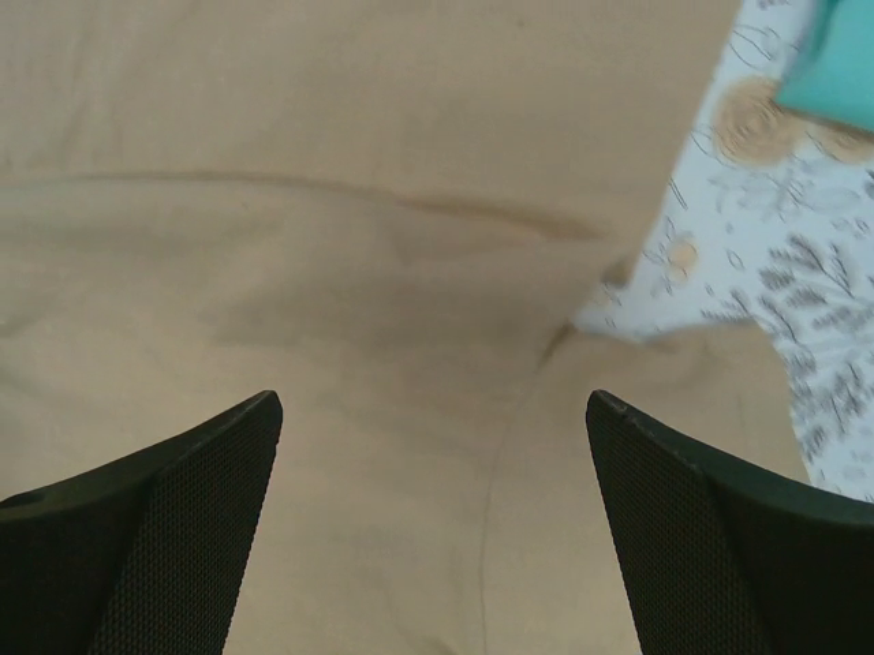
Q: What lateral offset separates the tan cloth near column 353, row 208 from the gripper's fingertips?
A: That's 4.2 cm left.
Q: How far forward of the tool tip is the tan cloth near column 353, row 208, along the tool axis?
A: Close to 13.9 cm.
